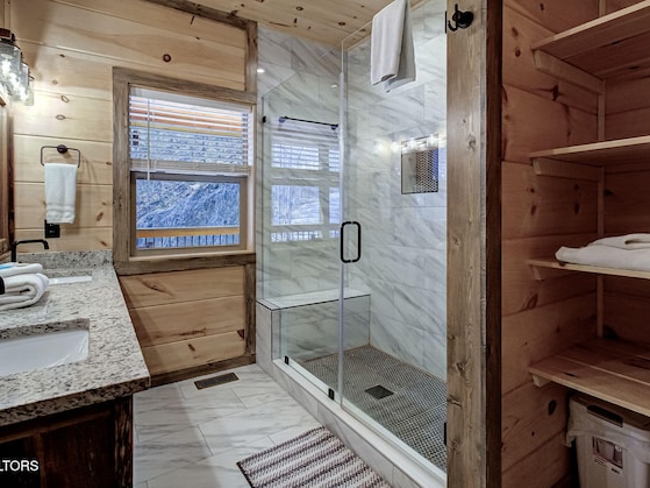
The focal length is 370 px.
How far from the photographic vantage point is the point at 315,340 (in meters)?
2.88

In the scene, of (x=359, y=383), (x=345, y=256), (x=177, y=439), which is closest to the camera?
(x=177, y=439)

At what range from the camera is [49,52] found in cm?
212

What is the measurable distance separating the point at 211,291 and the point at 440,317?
1667 millimetres

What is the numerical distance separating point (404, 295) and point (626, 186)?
1.60m

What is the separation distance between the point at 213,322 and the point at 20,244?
4.27 feet

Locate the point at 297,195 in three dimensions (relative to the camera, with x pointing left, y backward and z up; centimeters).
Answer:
(24, -306, 41)

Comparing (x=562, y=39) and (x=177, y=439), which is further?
(x=177, y=439)

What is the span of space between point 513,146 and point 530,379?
32.4 inches

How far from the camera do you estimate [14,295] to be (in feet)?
4.51

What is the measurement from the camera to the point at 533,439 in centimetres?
137

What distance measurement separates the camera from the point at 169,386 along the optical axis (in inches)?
99.8

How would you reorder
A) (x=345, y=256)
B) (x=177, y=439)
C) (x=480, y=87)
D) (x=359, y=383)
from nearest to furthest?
(x=480, y=87), (x=177, y=439), (x=359, y=383), (x=345, y=256)

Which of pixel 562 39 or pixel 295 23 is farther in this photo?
pixel 295 23

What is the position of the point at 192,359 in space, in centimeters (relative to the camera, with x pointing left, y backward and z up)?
(99, -267, -85)

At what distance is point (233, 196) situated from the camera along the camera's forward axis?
2917 mm

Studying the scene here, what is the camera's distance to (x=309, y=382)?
7.73ft

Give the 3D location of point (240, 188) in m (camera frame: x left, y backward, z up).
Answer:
(0.69, -2.94, 0.45)

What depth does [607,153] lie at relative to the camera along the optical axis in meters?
1.24

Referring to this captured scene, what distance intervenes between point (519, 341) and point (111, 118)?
2.57 m

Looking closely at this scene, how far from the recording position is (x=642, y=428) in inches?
48.9

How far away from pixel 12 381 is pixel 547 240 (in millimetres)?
1659

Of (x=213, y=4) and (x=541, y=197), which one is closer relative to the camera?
(x=541, y=197)
